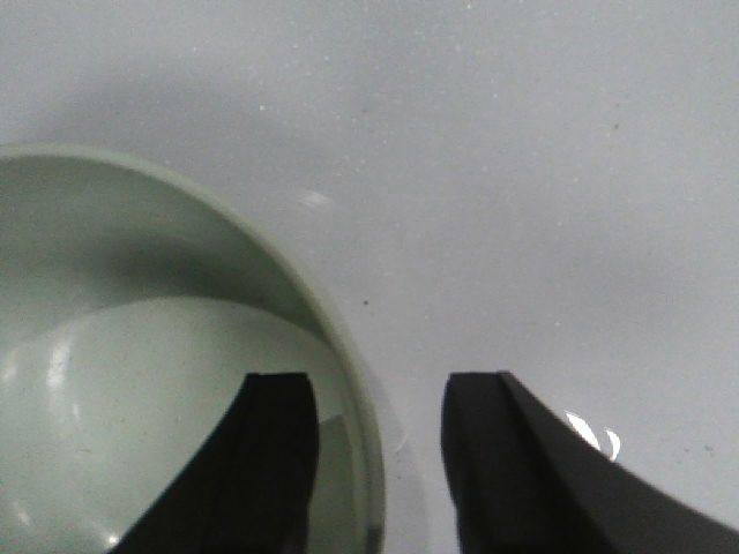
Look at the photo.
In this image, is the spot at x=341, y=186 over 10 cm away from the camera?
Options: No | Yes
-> Yes
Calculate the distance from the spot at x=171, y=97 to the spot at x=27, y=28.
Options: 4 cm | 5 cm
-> 5 cm
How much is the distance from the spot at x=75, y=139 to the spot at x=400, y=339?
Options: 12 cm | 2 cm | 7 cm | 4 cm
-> 12 cm
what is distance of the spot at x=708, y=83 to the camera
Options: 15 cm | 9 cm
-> 15 cm
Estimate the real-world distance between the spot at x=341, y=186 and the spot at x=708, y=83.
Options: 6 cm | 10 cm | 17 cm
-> 10 cm
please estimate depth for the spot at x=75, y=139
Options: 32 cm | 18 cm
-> 18 cm
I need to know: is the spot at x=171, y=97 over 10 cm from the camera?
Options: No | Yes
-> Yes
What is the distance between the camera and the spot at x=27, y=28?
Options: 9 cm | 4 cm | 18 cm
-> 18 cm
